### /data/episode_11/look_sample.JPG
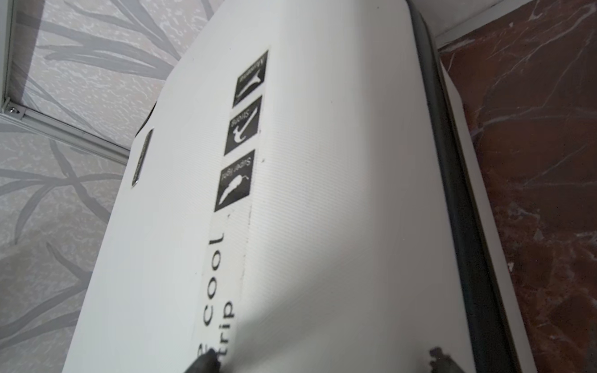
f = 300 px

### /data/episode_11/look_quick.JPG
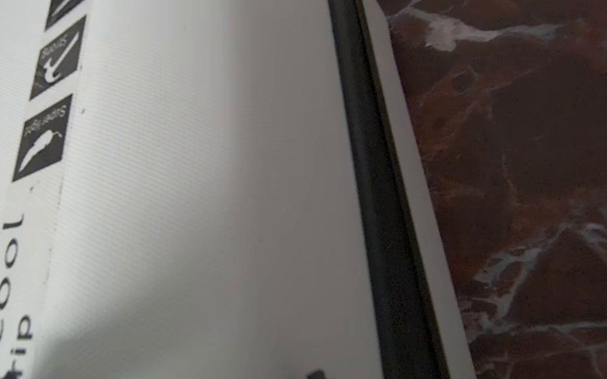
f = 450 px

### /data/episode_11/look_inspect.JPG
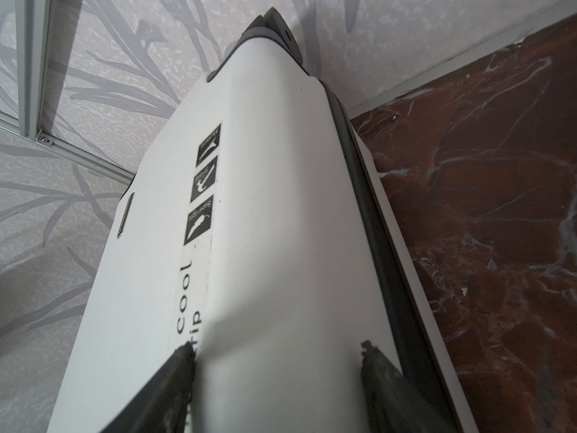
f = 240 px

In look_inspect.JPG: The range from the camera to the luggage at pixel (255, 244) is 10 centimeters.
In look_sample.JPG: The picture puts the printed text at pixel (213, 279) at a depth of 12 centimeters.
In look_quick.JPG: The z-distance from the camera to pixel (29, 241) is 10 centimeters.
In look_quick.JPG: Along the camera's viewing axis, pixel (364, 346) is 13 centimeters out.
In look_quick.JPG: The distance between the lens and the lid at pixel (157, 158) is 10 centimeters.
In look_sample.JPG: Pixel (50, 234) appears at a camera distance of 71 centimeters.
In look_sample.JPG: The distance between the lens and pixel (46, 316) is 68 centimeters.
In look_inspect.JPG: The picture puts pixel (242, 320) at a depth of 9 centimeters.
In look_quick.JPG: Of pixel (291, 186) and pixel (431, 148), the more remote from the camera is pixel (431, 148).
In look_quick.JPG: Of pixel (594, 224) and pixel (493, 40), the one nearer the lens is pixel (594, 224).
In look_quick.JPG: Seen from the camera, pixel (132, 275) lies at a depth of 9 centimeters.
